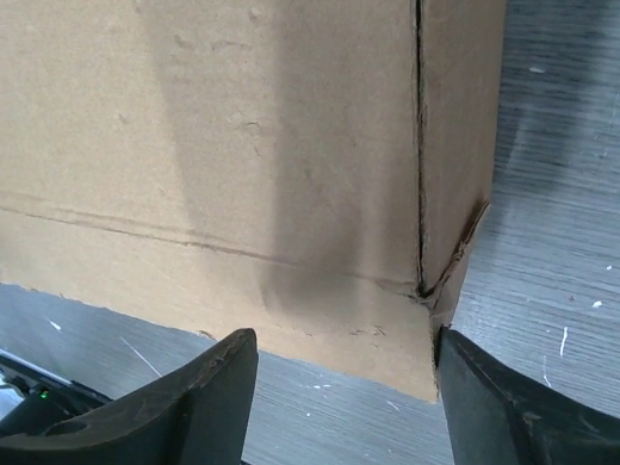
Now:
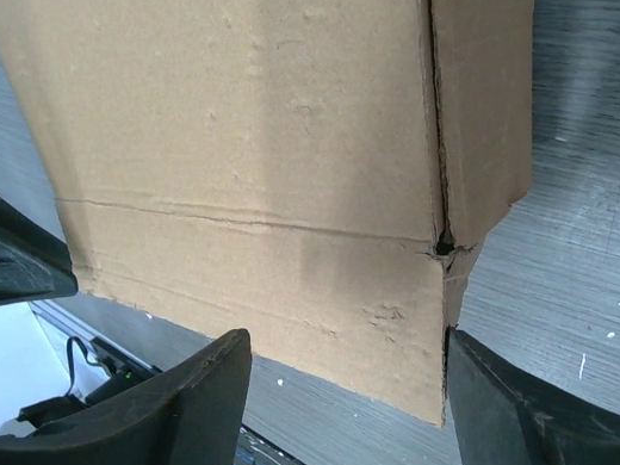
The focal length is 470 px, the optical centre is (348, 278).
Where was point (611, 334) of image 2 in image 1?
[597, 303]
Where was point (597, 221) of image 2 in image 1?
[582, 171]
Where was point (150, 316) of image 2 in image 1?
[59, 327]
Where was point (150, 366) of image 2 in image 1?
[70, 382]
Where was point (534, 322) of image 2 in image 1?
[507, 297]
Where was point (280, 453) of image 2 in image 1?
hidden
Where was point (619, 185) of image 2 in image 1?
[609, 124]
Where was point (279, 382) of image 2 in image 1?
hidden
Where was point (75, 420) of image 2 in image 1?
on the gripper
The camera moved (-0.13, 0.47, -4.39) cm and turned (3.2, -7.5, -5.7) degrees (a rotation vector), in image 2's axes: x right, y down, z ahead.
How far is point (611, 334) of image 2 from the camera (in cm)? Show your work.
Same point in image 1: (597, 303)
Lens distortion: small
Corrected for the turn = (597, 303) rotated by (-3.2, 7.5, 5.7) degrees = (678, 363)
Parallax in x = 678 - 611 = 67 px
Pixels from centre = 678 - 348 = 330 px
Depth = (focal length * move right - pixels from centre * move ahead) / parallax = (470 * (-0.13) - 330 * (-4.39)) / 67 = (-61.1 - (-1448.7)) / 67 = 1387.6 / 67 = 20.7 cm
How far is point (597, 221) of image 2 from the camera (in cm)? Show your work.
Same point in image 1: (582, 171)
Lens distortion: small
Corrected for the turn = (582, 171) rotated by (-3.2, 7.5, 5.7) degrees = (671, 219)
Parallax in x = 671 - 597 = 74 px
Pixels from centre = 671 - 348 = 323 px
Depth = (focal length * move right - pixels from centre * move ahead) / parallax = (470 * (-0.13) - 323 * (-4.39)) / 74 = (-61.1 - (-1417.97)) / 74 = 1356.87 / 74 = 18.3 cm
